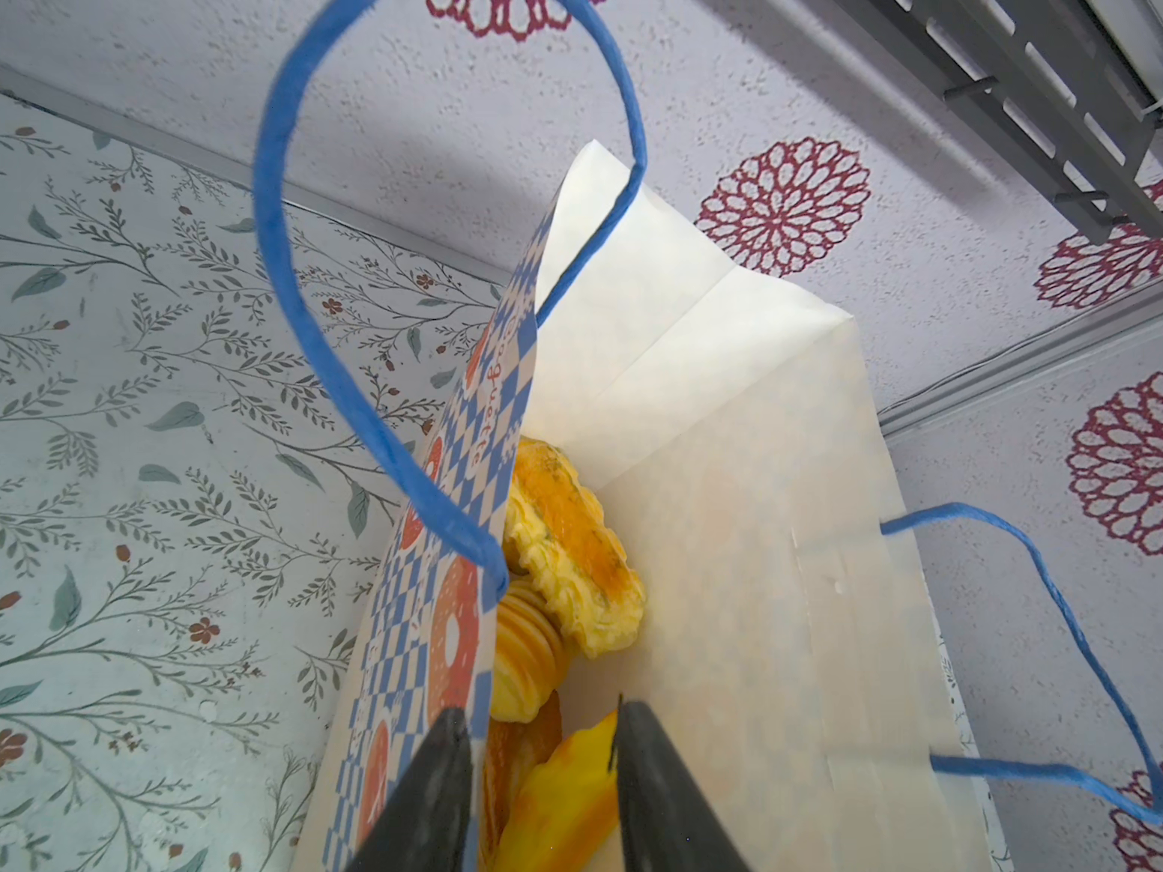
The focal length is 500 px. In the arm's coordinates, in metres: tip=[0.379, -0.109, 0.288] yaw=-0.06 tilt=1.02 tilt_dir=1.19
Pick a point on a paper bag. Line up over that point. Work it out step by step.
Paper bag: at (700, 395)
Spot straight below the gripper: (338, 729)
Error right in the image ~ 0.145 m
Error up in the image ~ 0.161 m
Image right, in the arm's axes = (cos(yaw), sin(yaw)) = (cos(-0.06), sin(-0.06)) = (0.998, -0.060)
Image up, in the arm's axes = (-sin(yaw), cos(yaw)) = (0.060, 0.998)
Move = error right * image right + error up * image up = 0.145 * (0.998, -0.060) + 0.161 * (0.060, 0.998) = (0.154, 0.152) m
Goal = tip + move = (0.379, -0.109) + (0.154, 0.152) = (0.533, 0.043) m
Length of the move = sqrt(0.154**2 + 0.152**2) = 0.216 m
Lined up before the move (within 0.02 m)? 0.216 >= 0.02, so no
